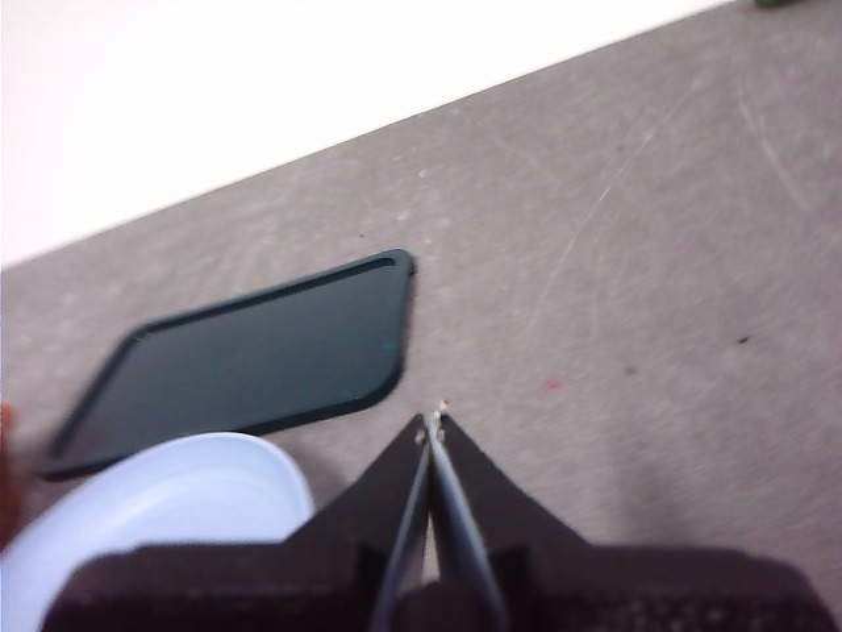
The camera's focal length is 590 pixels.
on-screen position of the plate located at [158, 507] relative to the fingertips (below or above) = below
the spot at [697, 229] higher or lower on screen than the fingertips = higher
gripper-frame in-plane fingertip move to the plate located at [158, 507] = left 15 cm, then down 15 cm
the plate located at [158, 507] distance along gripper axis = 16 cm
